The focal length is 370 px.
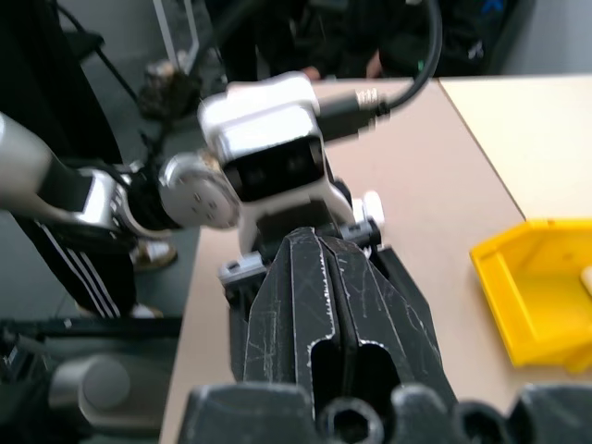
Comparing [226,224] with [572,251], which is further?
[572,251]

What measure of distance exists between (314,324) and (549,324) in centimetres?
36.1

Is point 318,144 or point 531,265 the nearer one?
point 318,144

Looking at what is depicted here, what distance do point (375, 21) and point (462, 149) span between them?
67.2 centimetres

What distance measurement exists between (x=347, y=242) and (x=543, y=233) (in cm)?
32.8

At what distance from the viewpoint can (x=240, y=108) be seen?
6.37 inches

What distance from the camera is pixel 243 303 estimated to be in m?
0.16

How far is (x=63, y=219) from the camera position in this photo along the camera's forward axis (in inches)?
11.80

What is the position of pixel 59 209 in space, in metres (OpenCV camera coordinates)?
(-0.190, -0.009, 0.296)

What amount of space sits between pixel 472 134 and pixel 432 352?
0.56m

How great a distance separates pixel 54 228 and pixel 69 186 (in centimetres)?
3.8

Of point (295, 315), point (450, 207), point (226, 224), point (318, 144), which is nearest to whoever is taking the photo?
point (295, 315)

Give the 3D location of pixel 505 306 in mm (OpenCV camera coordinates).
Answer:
(179, 72, 301)

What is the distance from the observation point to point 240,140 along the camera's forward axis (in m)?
0.15

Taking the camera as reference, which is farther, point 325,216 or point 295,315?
point 325,216

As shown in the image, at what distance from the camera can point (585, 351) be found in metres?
0.27

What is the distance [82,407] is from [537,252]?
49.6 cm

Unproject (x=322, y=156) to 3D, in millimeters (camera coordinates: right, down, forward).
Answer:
(14, -28, 162)

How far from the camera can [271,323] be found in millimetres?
63

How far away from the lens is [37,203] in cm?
28.3

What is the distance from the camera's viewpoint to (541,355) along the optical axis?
0.27 meters

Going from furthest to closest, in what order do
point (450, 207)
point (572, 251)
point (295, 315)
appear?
point (450, 207)
point (572, 251)
point (295, 315)

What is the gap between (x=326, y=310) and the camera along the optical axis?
0.06 meters
